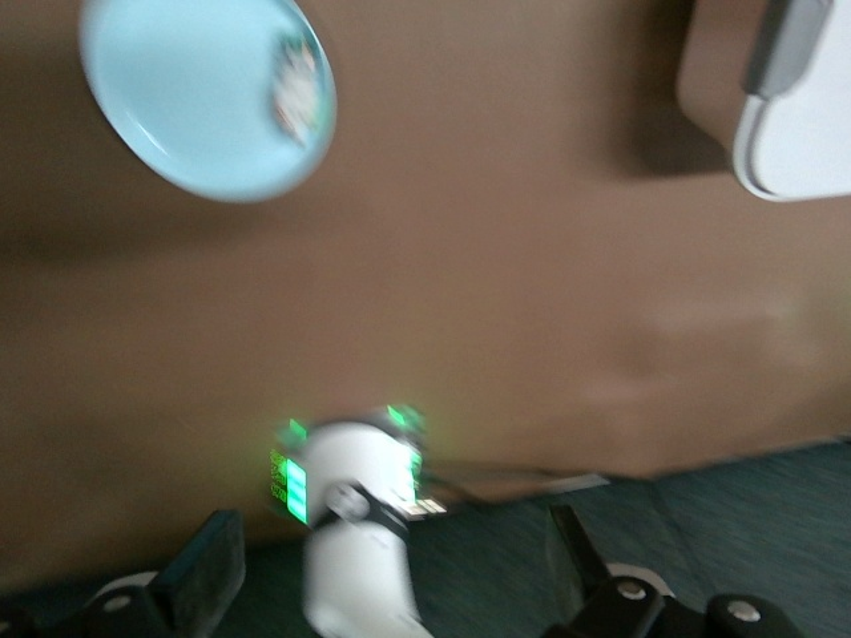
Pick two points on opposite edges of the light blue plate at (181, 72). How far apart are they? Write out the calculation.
Physical size ~ 18.9 cm
Edge pixels: (97, 101), (335, 101)
Size in pixels = 335 - 97 = 238 px
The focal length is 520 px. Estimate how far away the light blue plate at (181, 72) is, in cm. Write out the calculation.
Depth = focal length * physical size / size in pixels = 520 * 18.9 / 238 = 41.3 cm
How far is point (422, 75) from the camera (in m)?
0.454
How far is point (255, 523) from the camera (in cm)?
81.6
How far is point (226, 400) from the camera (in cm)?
64.9
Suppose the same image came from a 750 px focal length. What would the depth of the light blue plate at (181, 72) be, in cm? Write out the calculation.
Depth = focal length * physical size / size in pixels = 750 * 18.9 / 238 = 59.6 cm
